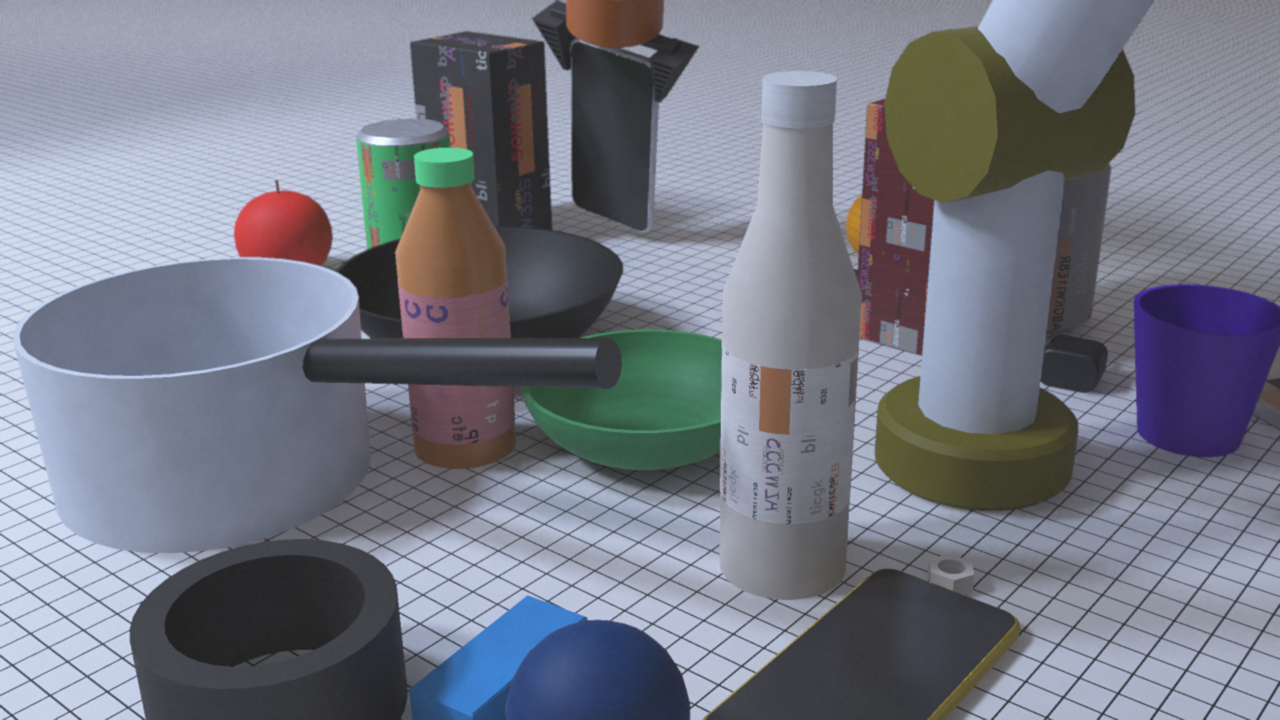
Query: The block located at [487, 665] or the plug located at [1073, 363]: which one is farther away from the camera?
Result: The plug.
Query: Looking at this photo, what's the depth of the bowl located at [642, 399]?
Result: 77.3 centimetres.
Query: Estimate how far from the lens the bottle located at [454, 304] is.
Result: 67.3 centimetres.
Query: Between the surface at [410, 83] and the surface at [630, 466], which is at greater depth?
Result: The surface at [410, 83].
